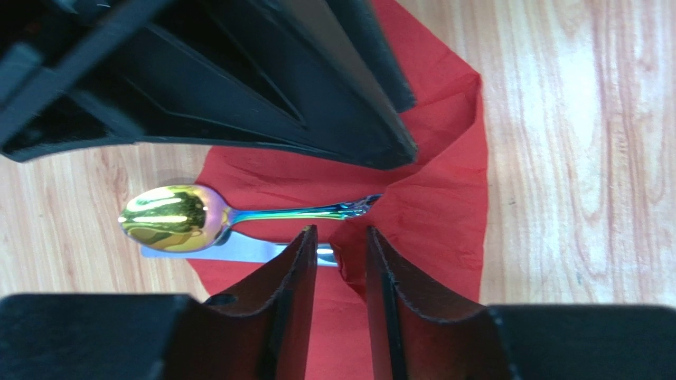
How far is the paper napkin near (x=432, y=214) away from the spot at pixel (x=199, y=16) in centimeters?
12.6 cm.

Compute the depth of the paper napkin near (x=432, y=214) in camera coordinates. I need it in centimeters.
16.4 cm.

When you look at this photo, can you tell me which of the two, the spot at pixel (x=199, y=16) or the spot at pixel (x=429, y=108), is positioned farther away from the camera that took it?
The spot at pixel (x=429, y=108).

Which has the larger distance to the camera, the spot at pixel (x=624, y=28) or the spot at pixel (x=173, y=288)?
The spot at pixel (x=173, y=288).

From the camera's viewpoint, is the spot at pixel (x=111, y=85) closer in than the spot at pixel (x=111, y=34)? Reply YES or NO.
NO.

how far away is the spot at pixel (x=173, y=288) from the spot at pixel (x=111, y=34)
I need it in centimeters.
21.3 cm.

